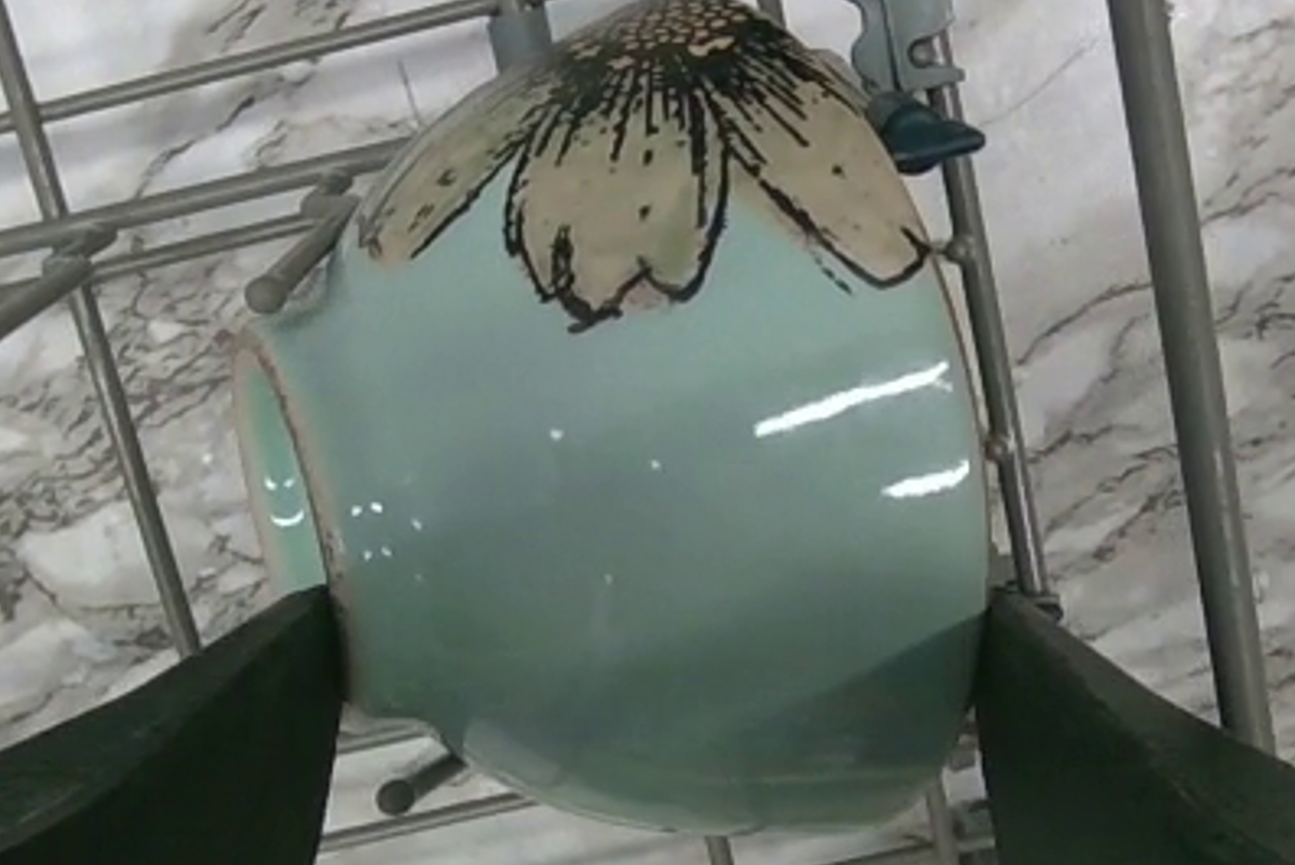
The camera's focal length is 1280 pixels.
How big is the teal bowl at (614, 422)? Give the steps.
Physical size: about 8.9 cm
Opposite edges: (509, 75), (720, 833)
Size in the image = sqrt((720 - 509)^2 + (833 - 75)^2) = 787 px
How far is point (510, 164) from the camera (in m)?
0.136
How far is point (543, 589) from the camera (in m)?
0.134
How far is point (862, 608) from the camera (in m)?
0.135
